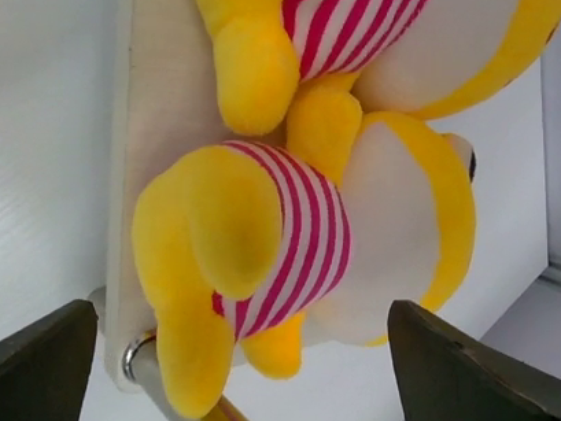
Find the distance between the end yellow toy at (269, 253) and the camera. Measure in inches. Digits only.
8

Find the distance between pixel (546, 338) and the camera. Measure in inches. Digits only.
25

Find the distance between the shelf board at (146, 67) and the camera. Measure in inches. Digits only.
9

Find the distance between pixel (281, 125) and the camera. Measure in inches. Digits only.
9

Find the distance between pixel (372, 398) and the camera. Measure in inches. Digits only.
21

